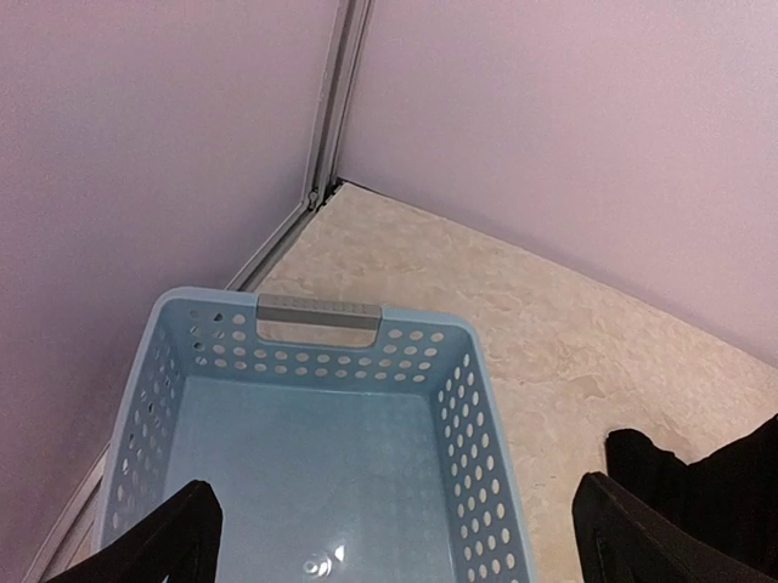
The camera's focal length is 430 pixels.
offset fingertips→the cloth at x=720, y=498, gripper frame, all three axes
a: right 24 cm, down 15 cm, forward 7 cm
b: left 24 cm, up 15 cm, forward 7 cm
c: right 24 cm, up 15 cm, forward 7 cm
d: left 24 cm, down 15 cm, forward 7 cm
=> a: right 24 cm, down 15 cm, forward 7 cm
